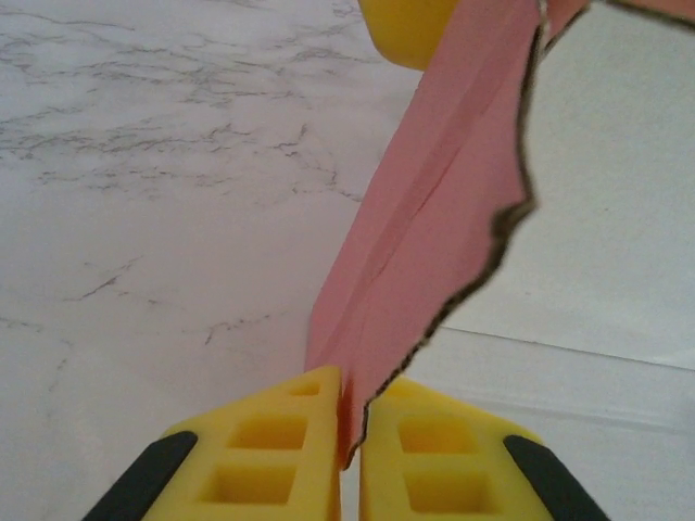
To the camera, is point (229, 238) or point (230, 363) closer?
point (230, 363)

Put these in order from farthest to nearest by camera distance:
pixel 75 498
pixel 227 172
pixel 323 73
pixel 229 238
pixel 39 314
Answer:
pixel 323 73, pixel 227 172, pixel 229 238, pixel 39 314, pixel 75 498

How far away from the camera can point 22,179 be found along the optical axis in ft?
0.514

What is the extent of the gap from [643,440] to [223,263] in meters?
0.180

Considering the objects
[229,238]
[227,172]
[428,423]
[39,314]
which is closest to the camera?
[428,423]

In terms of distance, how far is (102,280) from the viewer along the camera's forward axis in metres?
0.143

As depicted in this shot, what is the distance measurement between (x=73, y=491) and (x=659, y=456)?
202 millimetres

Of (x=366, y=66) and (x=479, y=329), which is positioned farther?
(x=366, y=66)

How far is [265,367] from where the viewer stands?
0.142 metres

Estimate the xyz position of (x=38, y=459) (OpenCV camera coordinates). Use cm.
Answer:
(-8.0, 5.2, 11.0)

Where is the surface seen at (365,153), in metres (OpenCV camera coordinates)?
(0.010, -0.056, 0.225)

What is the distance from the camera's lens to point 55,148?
16.9 cm

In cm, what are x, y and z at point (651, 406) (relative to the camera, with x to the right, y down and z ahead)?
(13.0, 6.3, 17.9)

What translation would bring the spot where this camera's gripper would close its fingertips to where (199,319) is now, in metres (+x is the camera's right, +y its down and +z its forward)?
(-0.051, -0.009, 0.050)

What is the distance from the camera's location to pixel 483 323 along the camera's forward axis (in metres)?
0.176

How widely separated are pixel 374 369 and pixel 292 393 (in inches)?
0.70

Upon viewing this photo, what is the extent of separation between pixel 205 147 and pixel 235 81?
0.189 ft

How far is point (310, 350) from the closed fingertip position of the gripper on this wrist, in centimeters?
4.7

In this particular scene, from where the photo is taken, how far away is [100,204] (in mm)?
160

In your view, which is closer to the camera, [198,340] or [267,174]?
[198,340]

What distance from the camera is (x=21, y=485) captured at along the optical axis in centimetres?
10.6

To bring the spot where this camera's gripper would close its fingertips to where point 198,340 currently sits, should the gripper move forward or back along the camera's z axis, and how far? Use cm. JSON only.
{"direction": "forward", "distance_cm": 4.5}

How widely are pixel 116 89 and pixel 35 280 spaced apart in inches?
4.25

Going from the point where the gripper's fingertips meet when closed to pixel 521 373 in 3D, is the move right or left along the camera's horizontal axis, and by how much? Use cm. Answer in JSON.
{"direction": "right", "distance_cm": 6.9}

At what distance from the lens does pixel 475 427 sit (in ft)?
0.218

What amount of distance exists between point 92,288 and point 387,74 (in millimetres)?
225

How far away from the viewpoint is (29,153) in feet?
0.539
